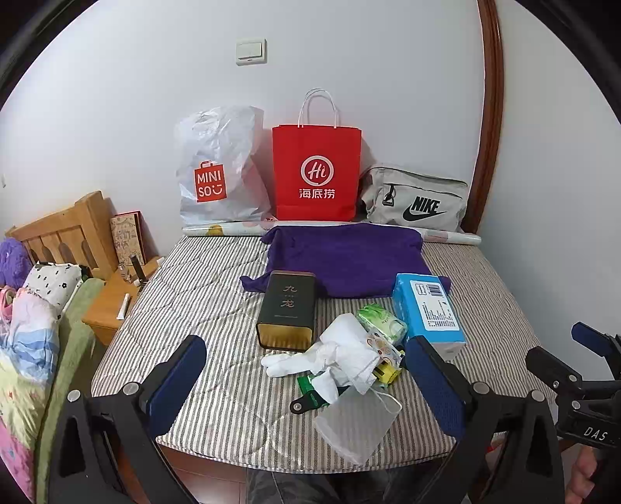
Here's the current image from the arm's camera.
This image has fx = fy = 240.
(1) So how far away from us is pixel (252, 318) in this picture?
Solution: 40.2 cm, roughly.
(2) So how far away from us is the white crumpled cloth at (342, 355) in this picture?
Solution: 27.3 cm, roughly.
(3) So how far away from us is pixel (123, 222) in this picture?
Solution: 71.8 cm, roughly.
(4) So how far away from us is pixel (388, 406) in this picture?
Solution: 27.5 cm, roughly.
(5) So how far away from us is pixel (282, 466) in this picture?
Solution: 21.3 cm, roughly.
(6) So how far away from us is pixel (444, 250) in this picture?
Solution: 59.6 cm, roughly.
